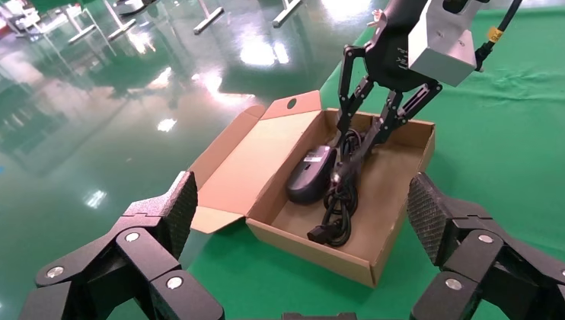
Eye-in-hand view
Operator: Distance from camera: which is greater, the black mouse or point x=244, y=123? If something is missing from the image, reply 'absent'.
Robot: Point x=244, y=123.
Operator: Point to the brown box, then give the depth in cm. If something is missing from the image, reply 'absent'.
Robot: x=323, y=250, 38.7 centimeters
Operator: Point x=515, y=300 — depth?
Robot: 9.9 centimeters.
